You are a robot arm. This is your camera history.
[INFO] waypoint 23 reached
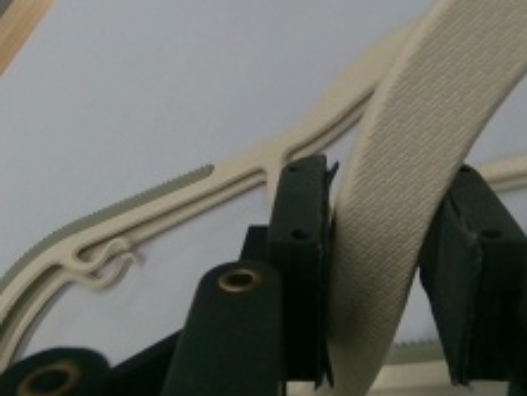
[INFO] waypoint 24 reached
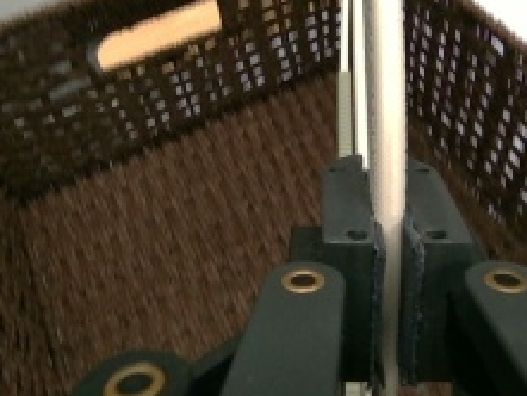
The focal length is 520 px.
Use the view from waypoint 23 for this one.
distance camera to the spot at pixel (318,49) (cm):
21
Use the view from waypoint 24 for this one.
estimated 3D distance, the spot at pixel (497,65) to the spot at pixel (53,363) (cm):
27
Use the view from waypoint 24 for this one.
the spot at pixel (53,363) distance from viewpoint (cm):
29
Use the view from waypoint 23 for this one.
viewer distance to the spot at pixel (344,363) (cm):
9
